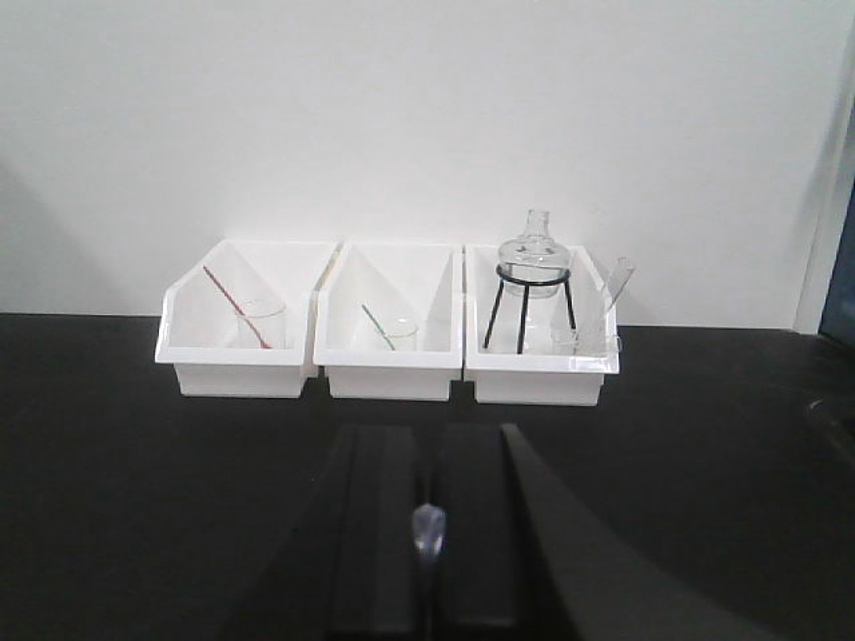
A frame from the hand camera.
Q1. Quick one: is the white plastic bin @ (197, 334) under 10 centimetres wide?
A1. no

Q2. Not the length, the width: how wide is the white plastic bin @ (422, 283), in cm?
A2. 14.9 centimetres

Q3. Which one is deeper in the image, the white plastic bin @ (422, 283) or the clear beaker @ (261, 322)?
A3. the white plastic bin

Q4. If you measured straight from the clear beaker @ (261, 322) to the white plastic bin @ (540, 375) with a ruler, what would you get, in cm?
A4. 31.6 centimetres

